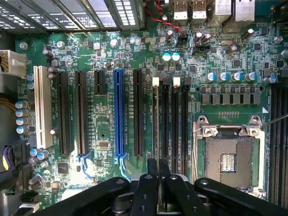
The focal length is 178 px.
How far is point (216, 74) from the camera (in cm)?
18.6
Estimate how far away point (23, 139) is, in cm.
19.7
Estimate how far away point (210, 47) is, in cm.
17.6
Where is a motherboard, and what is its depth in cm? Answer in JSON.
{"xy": [104, 130], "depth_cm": 19.5}
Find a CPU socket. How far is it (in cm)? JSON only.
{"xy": [229, 157], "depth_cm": 18.8}
